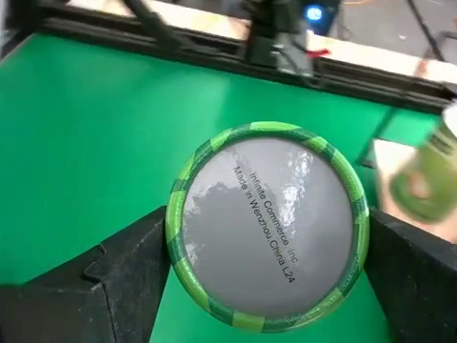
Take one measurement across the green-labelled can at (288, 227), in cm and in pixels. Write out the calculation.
Actual size ≈ 6.1 cm
Opposite edges: (166, 227), (368, 227)
Apparent size = 368 - 166 = 202 px
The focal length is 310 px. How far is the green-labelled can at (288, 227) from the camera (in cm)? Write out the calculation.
Distance = focal length * actual size / apparent size = 310 * 6.1 / 202 = 9.4 cm
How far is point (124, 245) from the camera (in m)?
0.074
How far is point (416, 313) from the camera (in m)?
0.075
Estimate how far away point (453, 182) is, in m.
0.264
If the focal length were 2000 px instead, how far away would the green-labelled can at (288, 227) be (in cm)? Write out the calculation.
Distance = focal length * actual size / apparent size = 2000 * 6.1 / 202 = 60.4 cm
